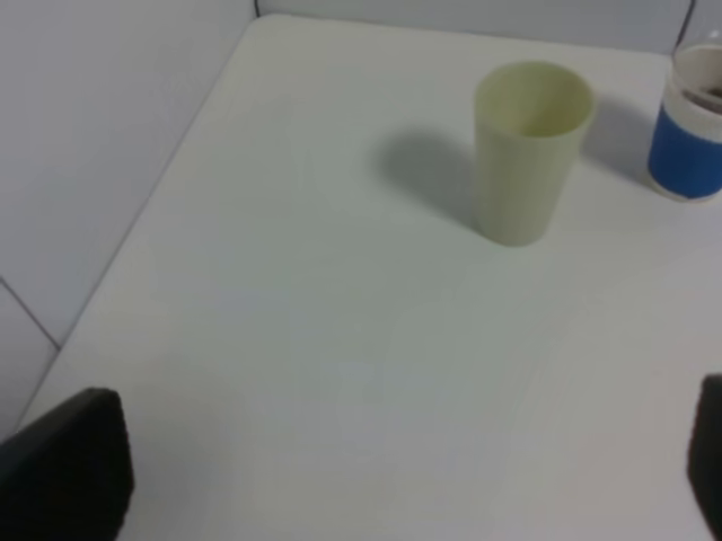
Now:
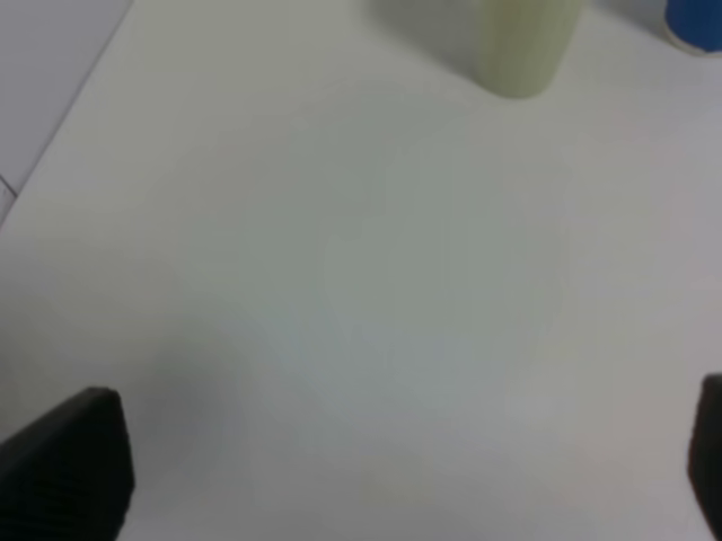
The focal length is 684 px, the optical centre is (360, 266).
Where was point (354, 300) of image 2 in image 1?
[371, 445]
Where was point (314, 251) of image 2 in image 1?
[332, 397]
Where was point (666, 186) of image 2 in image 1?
[659, 327]
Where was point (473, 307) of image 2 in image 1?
[484, 450]
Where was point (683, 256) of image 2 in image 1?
[680, 396]
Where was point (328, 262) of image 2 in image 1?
[346, 406]
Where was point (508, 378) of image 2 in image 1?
[520, 522]
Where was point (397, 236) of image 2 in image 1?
[410, 379]
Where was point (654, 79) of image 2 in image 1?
[642, 224]
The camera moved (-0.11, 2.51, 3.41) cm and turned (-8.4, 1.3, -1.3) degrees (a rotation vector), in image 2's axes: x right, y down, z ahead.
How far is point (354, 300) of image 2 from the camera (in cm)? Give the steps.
In image 1: (371, 445)
Lens distortion: small
Without the rotation = (371, 445) rotated by (8.4, -1.3, 1.3) degrees = (353, 341)
Shift in y = 341 − 300 = 41 px
Pixels from centre = 341 − 266 = 75 px
Depth = (focal length × move down − pixels from centre × move ahead) / shift = (684 × 2.51 − 75 × 3.41) / 41 = (1716.84 − 255.75) / 41 = 1461.09 / 41 = 35.6 cm
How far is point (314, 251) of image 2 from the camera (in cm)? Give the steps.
In image 1: (332, 397)
Lens distortion: small
Without the rotation = (332, 397) rotated by (8.4, -1.3, 1.3) degrees = (315, 294)
Shift in y = 294 − 251 = 43 px
Pixels from centre = 294 − 266 = 28 px
Depth = (focal length × move down − pixels from centre × move ahead) / shift = (684 × 2.51 − 28 × 3.41) / 43 = (1716.84 − 95.48) / 43 = 1621.36 / 43 = 37.7 cm
